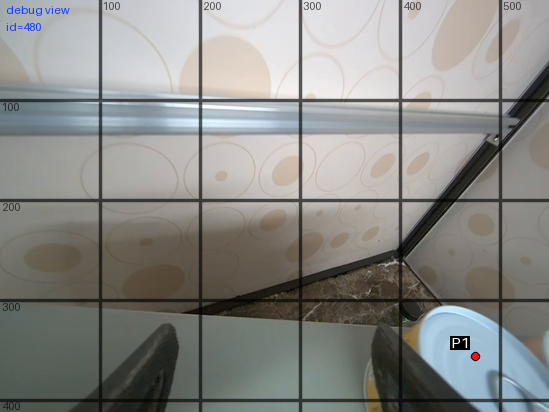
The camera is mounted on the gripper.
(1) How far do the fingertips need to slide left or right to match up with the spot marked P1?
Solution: right 107mm
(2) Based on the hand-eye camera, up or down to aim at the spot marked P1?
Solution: down
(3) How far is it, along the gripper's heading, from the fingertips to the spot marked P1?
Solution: around 13mm
